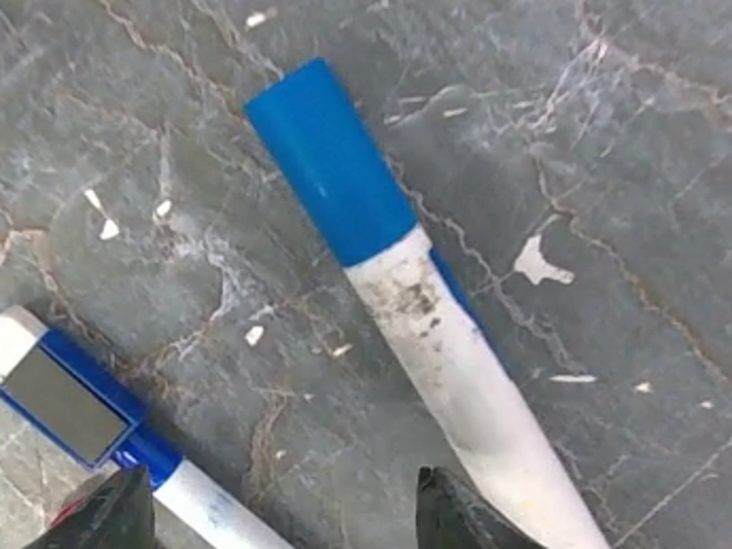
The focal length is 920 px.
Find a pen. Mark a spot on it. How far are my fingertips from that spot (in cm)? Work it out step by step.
Where the fingertips would meet: at (284, 485), depth ≈ 15.0 cm
Pen: at (302, 113), depth ≈ 14.1 cm
Ahead = object depth − fingertip depth = 14.1 − 15.0 = -0.9 cm
Right of the fingertips ≈ 0.3 cm
Down from the fingertips ≈ -5.8 cm
Distance = √(ahead² + right² + down²) = √((-0.9)² + 0.3² + (-5.8)²) = 5.9 cm
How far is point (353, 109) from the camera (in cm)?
15.4
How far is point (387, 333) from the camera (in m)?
0.156
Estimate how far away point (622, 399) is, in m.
0.169
